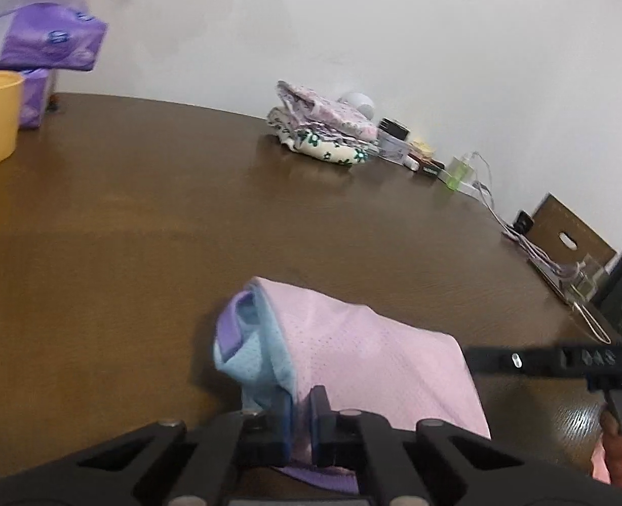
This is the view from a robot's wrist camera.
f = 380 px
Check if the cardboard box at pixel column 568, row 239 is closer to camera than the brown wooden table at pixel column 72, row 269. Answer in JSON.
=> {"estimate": false}
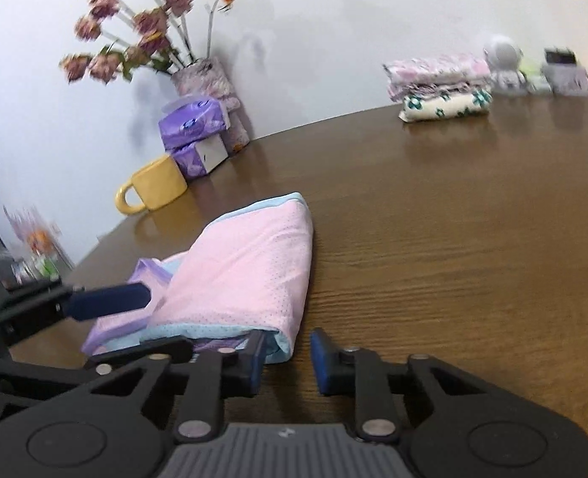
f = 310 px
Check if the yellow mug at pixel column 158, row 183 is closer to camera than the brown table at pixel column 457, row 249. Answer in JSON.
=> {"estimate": false}
